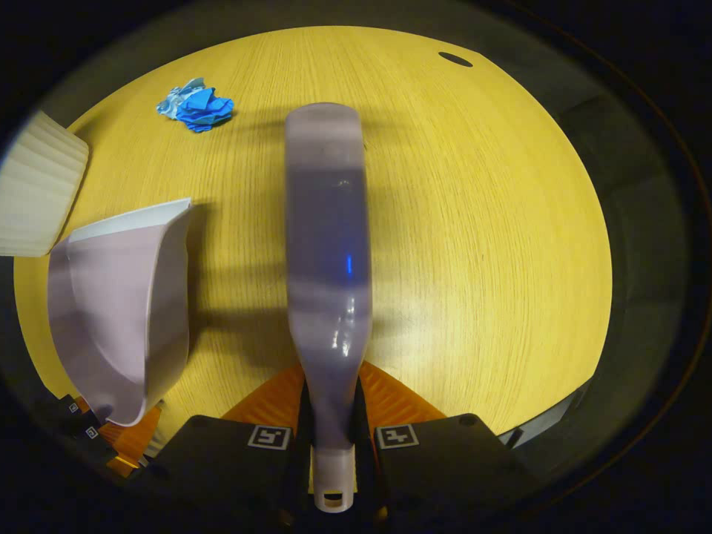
Compute the depth of the point at (475, 121) in camera coordinates. A rough figure will do.
about 16 cm

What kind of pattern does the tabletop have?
Fine wood grain

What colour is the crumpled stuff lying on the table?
Blue, light and bright

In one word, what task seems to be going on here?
Sweeping

